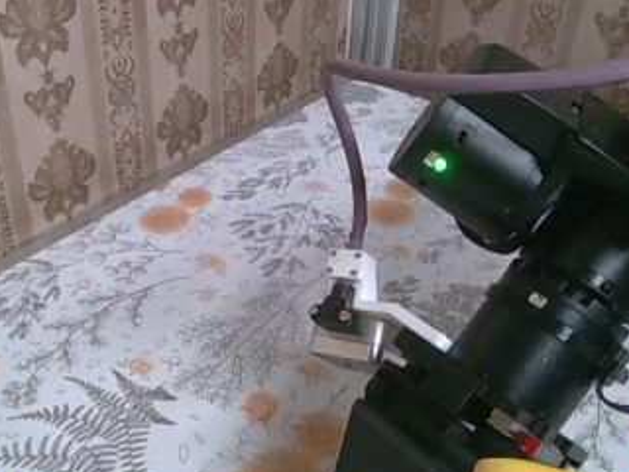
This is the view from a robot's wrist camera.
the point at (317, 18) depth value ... 82.2 cm
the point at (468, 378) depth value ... 31.1 cm
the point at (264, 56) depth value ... 77.0 cm
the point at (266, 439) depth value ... 43.3 cm
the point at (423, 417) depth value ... 32.3 cm
